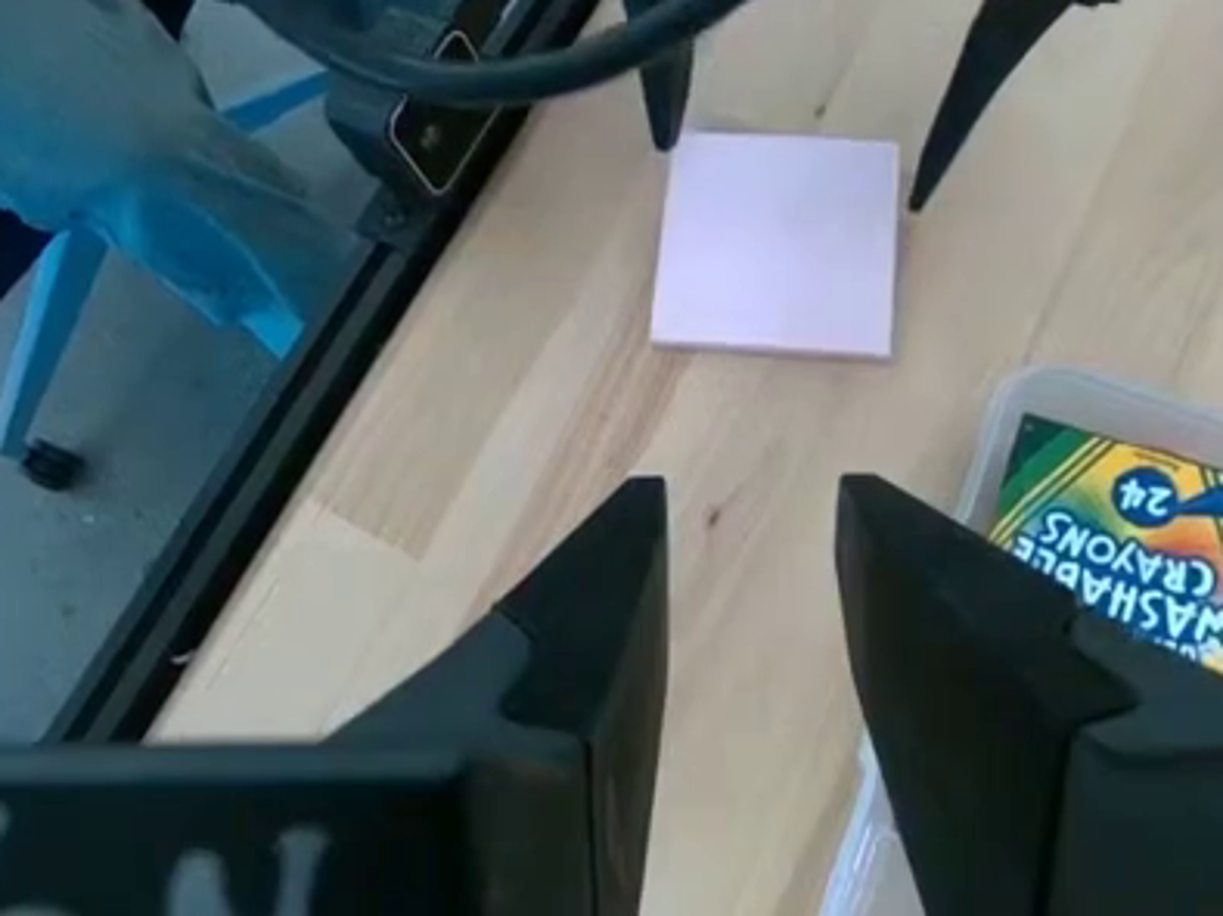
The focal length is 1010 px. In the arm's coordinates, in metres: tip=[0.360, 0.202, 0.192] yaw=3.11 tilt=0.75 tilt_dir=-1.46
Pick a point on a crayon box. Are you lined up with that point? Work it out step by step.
Crayon box: at (1137, 563)
Spot straight below the gripper: (799, 668)
Error right in the image ≈ 0.084 m
Error up in the image ≈ 0.021 m
Image right, in the arm's axes = (cos(yaw), sin(yaw)) = (cos(3.11), sin(3.11)) = (-1.000, 0.032)
Image up, in the arm's axes = (-sin(yaw), cos(yaw)) = (-0.032, -1.000)
Move = error right × image right + error up × image up = 0.084 × (-1.000, 0.032) + 0.021 × (-0.032, -1.000) = (-0.085, -0.018) m
Target = tip + move = (0.360, 0.202) + (-0.085, -0.018) = (0.275, 0.184) m
Length of the move = √((-0.085)² + (-0.018)²) = 0.087 m
Lined up (within 0.02 m)? 0.087 ≥ 0.02, so no
